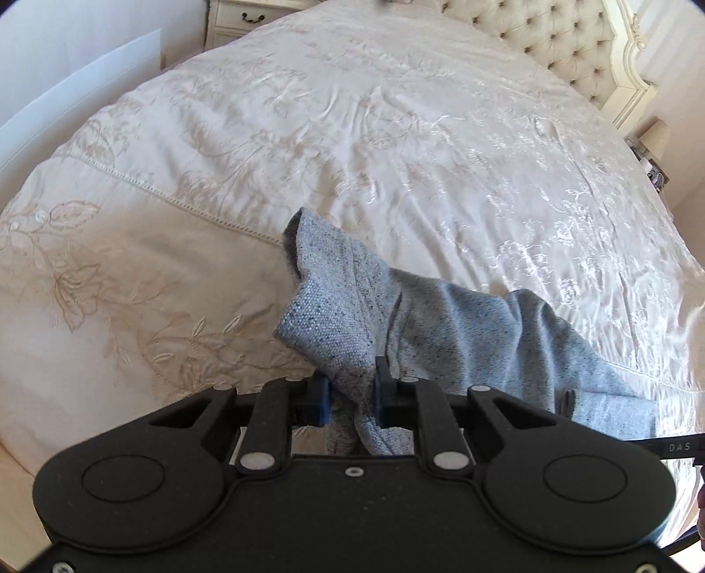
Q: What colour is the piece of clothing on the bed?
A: It is a speckled grey-blue.
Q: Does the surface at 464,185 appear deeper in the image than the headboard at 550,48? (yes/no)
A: no
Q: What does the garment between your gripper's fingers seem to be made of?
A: It seems to be made of woven fabric.
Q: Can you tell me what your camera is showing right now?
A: My black gripper is at a piece of clothing lying on a large bed with a shiny embroidered cover, with a tufted headboard and bedroom furniture behind it.
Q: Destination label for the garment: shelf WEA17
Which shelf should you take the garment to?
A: Shelf WEA17
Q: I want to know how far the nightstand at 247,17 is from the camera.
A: 44.3 inches
